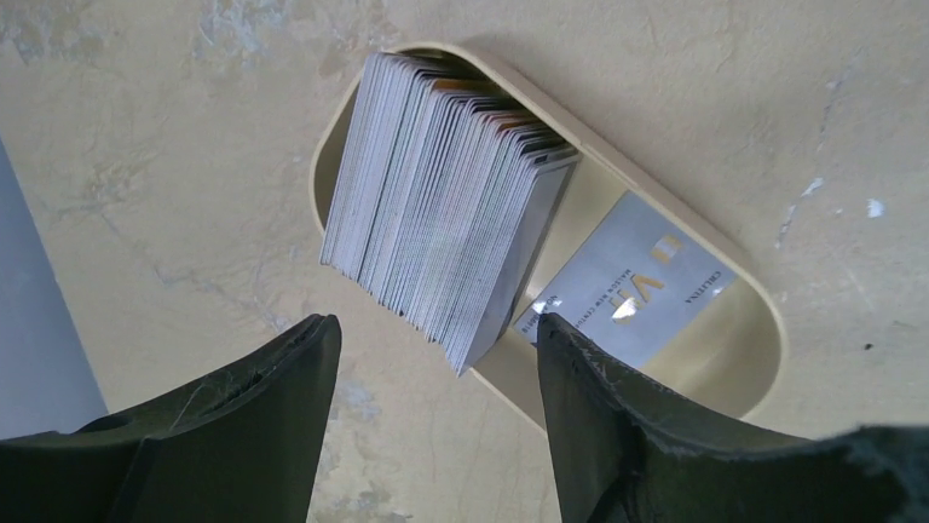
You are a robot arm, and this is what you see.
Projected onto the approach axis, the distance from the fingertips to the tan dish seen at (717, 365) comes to 1 in.
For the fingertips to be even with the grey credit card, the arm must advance 2 in.
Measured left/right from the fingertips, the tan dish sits 5 in to the right.
